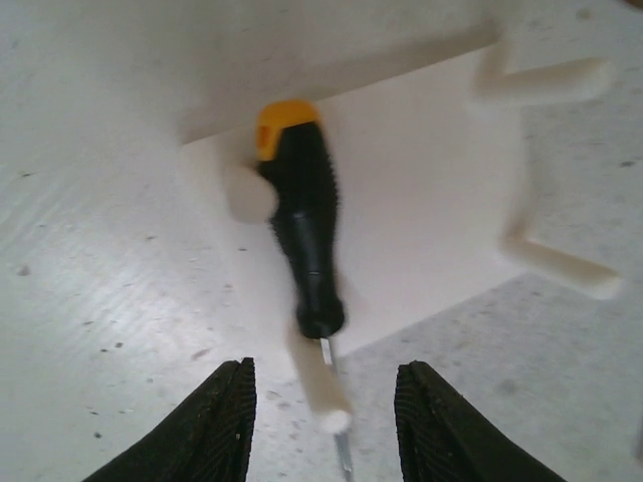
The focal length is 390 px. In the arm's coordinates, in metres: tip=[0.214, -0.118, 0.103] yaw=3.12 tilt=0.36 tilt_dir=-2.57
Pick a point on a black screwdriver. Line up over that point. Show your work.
Black screwdriver: pixel (300, 236)
Going straight down, the gripper lands at: (269, 265)
Offset right in the picture ~ 0.007 m
Offset up in the picture ~ 0.023 m
Picture right, in the arm's axes = (cos(yaw), sin(yaw)) = (cos(3.12), sin(3.12)) = (-1.000, 0.022)
Picture up, in the arm's axes = (-sin(yaw), cos(yaw)) = (-0.022, -1.000)
Move = offset right * picture right + offset up * picture up = 0.007 * (-1.000, 0.022) + 0.023 * (-0.022, -1.000) = (-0.008, -0.023) m
Goal = tip + move = (0.214, -0.118) + (-0.008, -0.023) = (0.206, -0.141) m
Length of the move = sqrt((-0.008)**2 + (-0.023)**2) = 0.024 m
Already lined up (within 0.02 m)? 0.024 >= 0.02, so no
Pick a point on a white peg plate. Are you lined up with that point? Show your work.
White peg plate: pixel (422, 191)
Going straight down, the gripper lands at: (269, 265)
Offset right in the picture ~ 0.075 m
Offset up in the picture ~ 0.035 m
Picture right, in the arm's axes = (cos(yaw), sin(yaw)) = (cos(3.12), sin(3.12)) = (-1.000, 0.022)
Picture up, in the arm's axes = (-sin(yaw), cos(yaw)) = (-0.022, -1.000)
Move = offset right * picture right + offset up * picture up = 0.075 * (-1.000, 0.022) + 0.035 * (-0.022, -1.000) = (-0.076, -0.033) m
Goal = tip + move = (0.214, -0.118) + (-0.076, -0.033) = (0.138, -0.151) m
Length of the move = sqrt((-0.076)**2 + (-0.033)**2) = 0.083 m
Lined up (within 0.02 m)? 0.083 >= 0.02, so no
